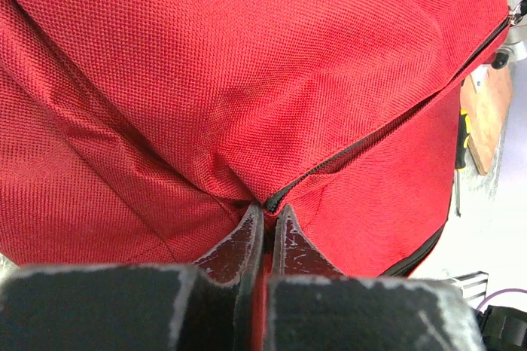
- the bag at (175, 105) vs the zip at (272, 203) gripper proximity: the zip
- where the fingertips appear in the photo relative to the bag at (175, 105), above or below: below
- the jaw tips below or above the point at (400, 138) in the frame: below
